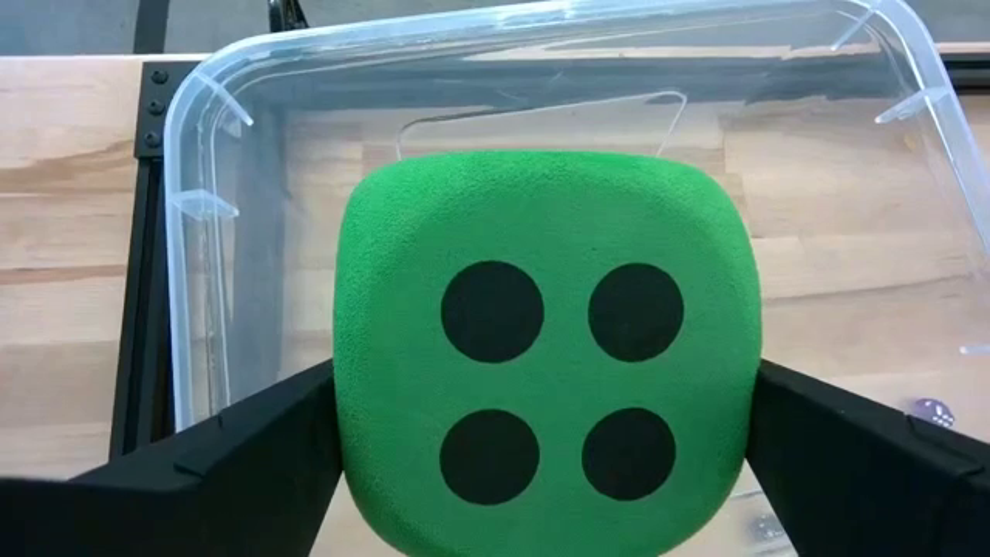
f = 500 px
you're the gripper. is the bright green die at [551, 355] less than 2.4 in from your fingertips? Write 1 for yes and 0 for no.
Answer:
1
